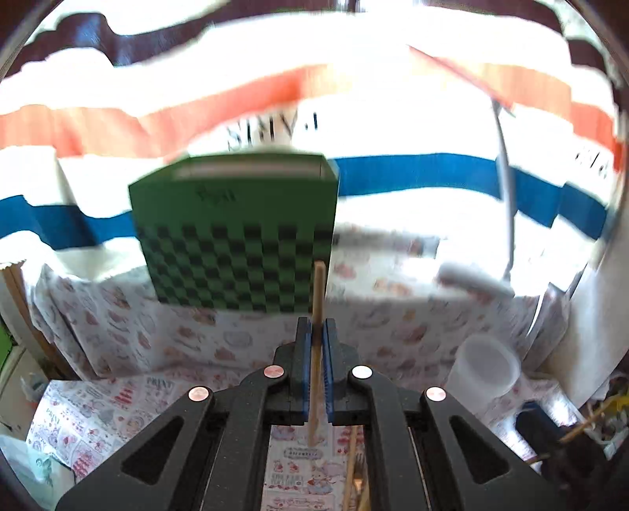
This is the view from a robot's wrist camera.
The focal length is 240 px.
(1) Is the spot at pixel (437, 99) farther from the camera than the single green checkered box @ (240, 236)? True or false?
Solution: True
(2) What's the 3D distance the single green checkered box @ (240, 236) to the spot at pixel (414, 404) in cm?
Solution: 14.8
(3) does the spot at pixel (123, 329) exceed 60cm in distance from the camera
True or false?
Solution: False
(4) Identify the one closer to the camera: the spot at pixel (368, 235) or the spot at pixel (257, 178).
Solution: spot at pixel (257, 178)
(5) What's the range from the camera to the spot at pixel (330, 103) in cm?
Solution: 25.1
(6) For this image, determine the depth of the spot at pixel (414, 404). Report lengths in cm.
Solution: 6.3
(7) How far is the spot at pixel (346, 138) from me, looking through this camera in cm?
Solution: 26.8
